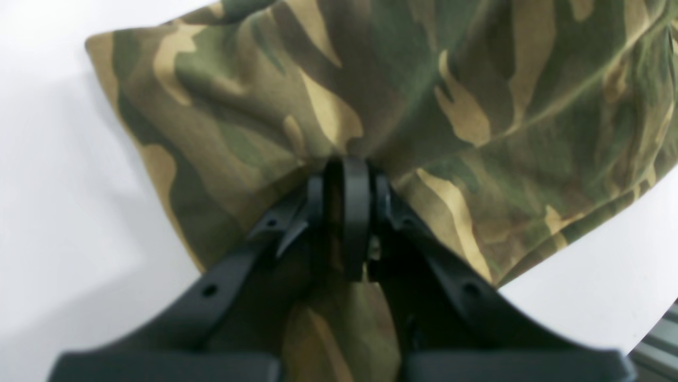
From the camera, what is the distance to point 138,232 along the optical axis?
0.369 ft

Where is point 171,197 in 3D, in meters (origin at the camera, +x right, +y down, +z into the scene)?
(-0.062, 0.001, 0.103)

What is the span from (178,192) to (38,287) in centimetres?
7.3

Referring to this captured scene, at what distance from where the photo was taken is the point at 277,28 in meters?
0.11

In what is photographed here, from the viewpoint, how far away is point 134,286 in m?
0.11

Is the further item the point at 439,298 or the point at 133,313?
the point at 133,313

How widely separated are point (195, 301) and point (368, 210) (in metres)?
0.05

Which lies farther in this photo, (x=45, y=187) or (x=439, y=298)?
(x=45, y=187)

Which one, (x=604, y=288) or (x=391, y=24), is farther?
(x=604, y=288)

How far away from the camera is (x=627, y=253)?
0.540ft

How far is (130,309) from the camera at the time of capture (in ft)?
0.38

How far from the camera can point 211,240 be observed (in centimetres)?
10.4

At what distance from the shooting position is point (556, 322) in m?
0.16

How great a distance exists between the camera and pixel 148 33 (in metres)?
0.10

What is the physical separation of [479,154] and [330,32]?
8.0 cm

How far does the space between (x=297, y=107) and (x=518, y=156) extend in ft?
0.34

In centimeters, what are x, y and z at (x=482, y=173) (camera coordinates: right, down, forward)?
(6.0, -0.9, 12.4)

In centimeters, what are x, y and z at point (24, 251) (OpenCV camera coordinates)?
(-12.5, 2.2, 11.0)

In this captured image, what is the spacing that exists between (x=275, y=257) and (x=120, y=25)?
107 mm

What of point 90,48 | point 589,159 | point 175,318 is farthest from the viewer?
point 589,159

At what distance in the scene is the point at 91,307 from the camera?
0.373 ft

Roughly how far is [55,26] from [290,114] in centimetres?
9.4

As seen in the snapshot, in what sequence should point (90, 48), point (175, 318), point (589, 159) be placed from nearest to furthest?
point (175, 318), point (90, 48), point (589, 159)
